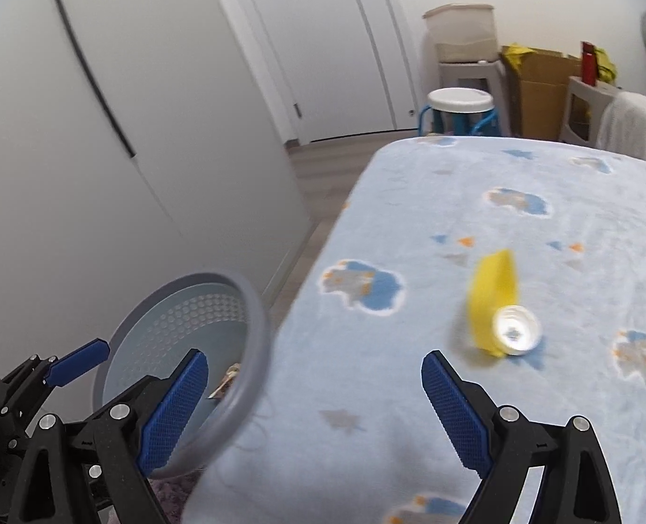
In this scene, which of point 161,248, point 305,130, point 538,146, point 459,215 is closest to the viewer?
point 459,215

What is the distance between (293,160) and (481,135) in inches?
49.03

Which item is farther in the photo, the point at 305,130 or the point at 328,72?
the point at 305,130

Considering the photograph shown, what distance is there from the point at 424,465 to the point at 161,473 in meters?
0.21

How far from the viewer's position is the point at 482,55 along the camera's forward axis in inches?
36.34

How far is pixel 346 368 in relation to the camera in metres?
0.22

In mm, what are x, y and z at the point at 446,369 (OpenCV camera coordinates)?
(45, 39, 93)

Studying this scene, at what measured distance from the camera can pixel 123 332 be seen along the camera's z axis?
0.33 metres

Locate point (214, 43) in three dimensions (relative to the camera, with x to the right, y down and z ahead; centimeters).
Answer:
(-30.6, -63.8, 61.5)

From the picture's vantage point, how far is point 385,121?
166.0cm

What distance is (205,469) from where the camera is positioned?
6.99 inches

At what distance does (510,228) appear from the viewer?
26.9 cm

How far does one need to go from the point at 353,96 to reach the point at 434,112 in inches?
30.76

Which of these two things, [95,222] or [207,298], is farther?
[95,222]

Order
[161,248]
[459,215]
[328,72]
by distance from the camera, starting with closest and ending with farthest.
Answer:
[459,215] → [161,248] → [328,72]

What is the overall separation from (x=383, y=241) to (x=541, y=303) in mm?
180

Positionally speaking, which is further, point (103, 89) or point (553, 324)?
point (103, 89)

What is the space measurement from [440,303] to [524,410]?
0.12 metres

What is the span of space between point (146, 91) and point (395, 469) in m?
0.76

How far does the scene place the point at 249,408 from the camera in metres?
0.21

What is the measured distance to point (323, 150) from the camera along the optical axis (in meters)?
1.79

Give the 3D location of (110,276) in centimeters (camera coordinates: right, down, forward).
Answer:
(-42.0, 2.4, 46.0)

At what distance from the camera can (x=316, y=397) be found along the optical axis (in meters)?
0.21
